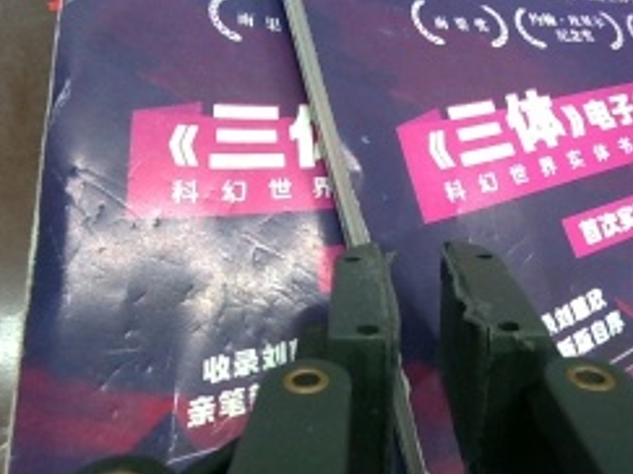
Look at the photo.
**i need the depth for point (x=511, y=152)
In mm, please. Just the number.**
126

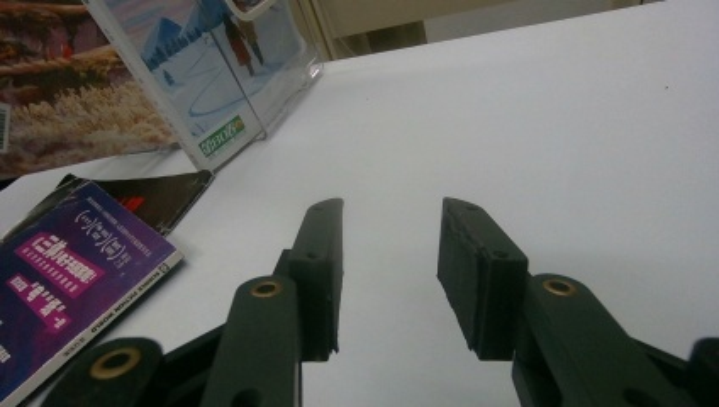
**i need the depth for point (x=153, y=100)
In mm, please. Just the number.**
276

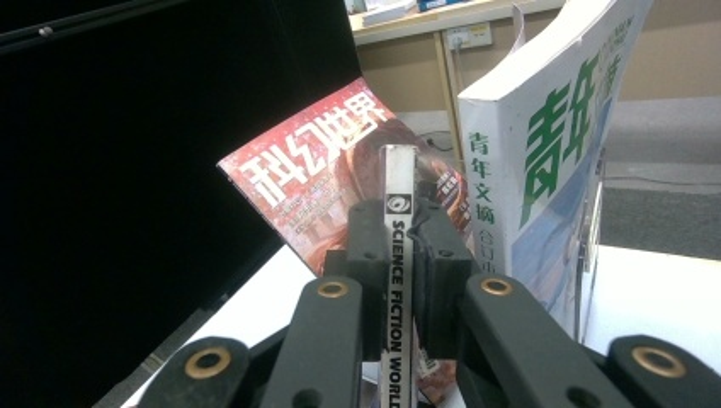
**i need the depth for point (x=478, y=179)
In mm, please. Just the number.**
152

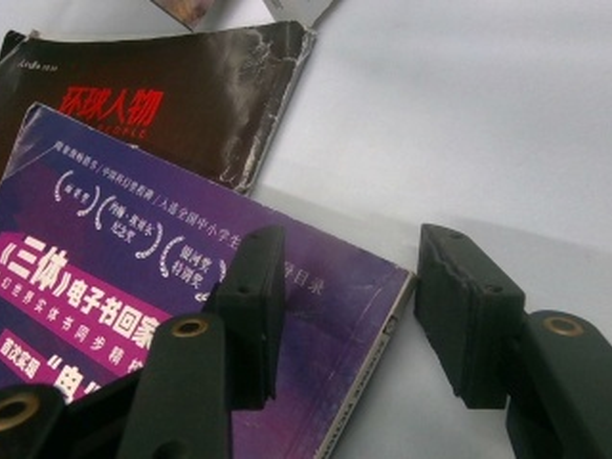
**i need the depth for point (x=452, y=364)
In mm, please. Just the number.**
75

